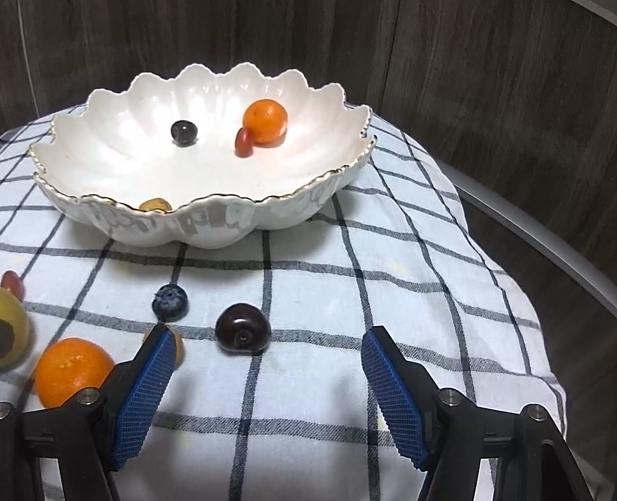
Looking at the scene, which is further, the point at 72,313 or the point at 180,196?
the point at 180,196

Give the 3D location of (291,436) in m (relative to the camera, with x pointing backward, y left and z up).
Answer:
(-0.138, 0.006, -0.088)

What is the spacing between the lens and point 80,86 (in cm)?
42.6

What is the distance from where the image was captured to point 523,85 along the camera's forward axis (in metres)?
0.319

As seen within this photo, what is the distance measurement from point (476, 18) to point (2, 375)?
0.584 m

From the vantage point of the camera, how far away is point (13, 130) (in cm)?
31.4

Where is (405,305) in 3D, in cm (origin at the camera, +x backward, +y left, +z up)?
(-20.0, -6.1, -3.5)

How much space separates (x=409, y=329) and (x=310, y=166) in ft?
0.552

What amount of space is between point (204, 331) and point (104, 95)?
0.277 m

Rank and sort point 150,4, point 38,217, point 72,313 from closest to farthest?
point 72,313 → point 38,217 → point 150,4

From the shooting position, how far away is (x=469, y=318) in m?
0.191

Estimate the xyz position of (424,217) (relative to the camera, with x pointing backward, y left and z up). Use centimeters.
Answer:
(-26.5, -9.8, 2.7)

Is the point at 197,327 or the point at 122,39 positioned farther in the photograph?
the point at 122,39

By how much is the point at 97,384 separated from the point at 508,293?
261mm

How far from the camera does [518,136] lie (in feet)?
1.181

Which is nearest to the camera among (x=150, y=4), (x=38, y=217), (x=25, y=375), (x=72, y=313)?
(x=25, y=375)

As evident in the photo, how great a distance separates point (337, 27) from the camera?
45.2 centimetres

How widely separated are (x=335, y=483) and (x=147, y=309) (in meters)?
0.142

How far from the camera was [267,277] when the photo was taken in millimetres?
209

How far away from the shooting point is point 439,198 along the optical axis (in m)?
0.293

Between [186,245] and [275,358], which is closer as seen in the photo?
[275,358]

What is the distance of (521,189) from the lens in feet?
1.290

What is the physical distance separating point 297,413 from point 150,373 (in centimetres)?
8.5
